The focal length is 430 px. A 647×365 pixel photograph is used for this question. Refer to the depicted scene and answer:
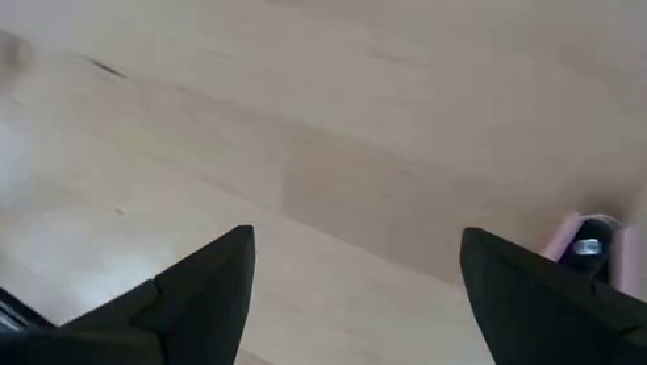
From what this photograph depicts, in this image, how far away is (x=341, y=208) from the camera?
0.195 metres

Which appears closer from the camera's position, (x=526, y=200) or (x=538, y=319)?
(x=538, y=319)

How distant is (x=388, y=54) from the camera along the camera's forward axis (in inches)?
6.44

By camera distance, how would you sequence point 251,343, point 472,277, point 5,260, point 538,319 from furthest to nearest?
point 5,260
point 251,343
point 472,277
point 538,319

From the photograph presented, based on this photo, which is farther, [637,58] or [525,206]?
[525,206]

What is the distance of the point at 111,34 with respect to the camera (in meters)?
0.229

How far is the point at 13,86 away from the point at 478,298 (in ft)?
1.061

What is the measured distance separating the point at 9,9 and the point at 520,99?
0.989 feet

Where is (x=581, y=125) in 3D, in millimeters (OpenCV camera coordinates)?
(86, -19, 141)

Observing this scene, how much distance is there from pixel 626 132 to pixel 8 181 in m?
0.391

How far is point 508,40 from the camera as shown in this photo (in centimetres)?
14.4

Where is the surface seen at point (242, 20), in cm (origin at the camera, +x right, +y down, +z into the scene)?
(-3.6, -7.2, 18.9)

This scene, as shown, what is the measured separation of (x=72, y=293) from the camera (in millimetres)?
331

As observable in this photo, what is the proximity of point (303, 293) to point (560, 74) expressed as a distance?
0.151m

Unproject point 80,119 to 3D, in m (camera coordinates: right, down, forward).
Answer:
(-0.151, -0.039, 0.263)

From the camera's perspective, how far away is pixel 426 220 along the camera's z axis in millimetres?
177

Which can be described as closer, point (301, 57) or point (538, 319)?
point (538, 319)

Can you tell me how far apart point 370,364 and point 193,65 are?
0.171 meters

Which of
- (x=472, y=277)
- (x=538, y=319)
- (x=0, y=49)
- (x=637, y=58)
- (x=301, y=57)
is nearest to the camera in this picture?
(x=538, y=319)

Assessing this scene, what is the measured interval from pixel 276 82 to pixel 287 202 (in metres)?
0.057

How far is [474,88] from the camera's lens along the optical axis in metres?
0.153

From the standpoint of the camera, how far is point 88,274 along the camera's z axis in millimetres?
311

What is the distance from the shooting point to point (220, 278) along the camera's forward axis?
0.080 meters
